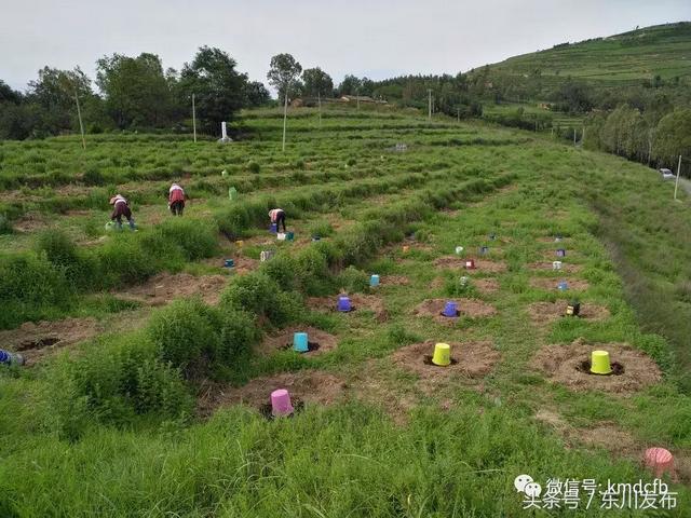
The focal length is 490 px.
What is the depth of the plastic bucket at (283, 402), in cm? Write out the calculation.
Edges: (282, 388), (282, 417)
Actual size ≈ 29.1 cm
Size in pixels = 417 − 388 = 29 px
Distance from the camera = focal length × actual size / size in pixels = 490 × 29.1 / 29 = 491.7 cm
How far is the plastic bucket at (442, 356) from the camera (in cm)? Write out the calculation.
Edges: (441, 342), (441, 366)
Actual size ≈ 32.2 cm
Size in pixels = 366 − 342 = 24 px
Distance from the camera = focal length × actual size / size in pixels = 490 × 32.2 / 24 = 657.4 cm
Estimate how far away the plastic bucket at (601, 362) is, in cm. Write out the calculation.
Edges: (601, 349), (601, 375)
Actual size ≈ 32.2 cm
Size in pixels = 375 − 349 = 26 px
Distance from the camera = focal length × actual size / size in pixels = 490 × 32.2 / 26 = 606.8 cm
